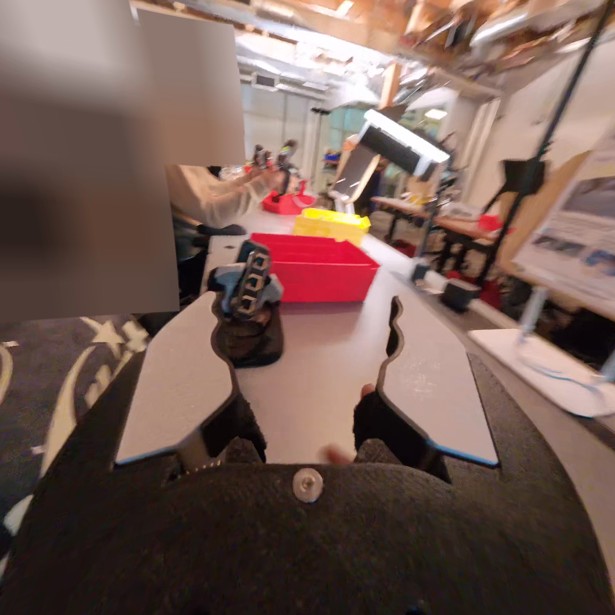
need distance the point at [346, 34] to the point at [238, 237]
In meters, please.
Best guess: 4.73 meters.

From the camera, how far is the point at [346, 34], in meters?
Roughly 3.78 meters.

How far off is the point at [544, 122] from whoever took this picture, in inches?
Roughly 161 inches from the viewpoint.

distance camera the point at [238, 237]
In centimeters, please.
The point at [238, 237] sits about 99 centimeters away.

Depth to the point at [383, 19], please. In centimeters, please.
Close to 411 centimeters.

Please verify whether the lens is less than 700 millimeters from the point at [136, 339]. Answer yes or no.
Yes.

